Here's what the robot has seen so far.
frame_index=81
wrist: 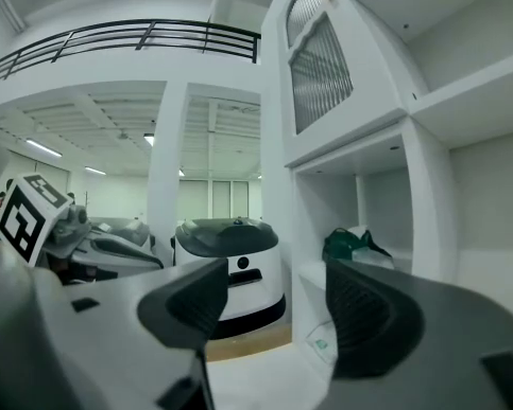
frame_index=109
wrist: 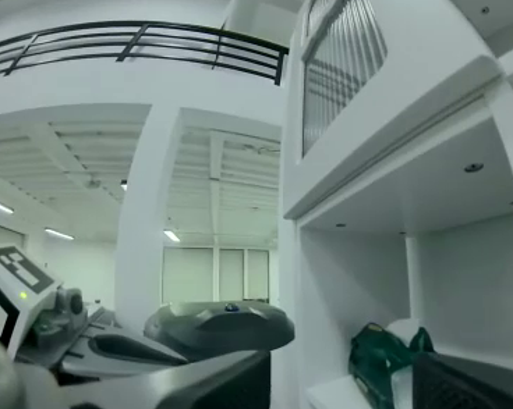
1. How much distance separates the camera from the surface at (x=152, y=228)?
1.33 meters, roughly.
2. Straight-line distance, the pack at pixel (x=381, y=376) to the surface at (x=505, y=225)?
0.27 meters
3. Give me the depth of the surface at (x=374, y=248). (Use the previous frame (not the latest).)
I'd say 0.25 meters.
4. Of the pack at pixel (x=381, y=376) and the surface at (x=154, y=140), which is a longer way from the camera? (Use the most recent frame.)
Farther: the surface at (x=154, y=140)
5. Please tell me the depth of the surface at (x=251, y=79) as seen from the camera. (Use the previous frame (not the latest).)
I'd estimate 1.43 meters.
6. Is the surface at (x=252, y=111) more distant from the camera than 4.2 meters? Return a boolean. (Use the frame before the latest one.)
False
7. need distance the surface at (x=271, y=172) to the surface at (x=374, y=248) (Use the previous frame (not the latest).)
It's about 0.99 meters.
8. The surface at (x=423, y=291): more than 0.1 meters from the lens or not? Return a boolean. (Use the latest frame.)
True
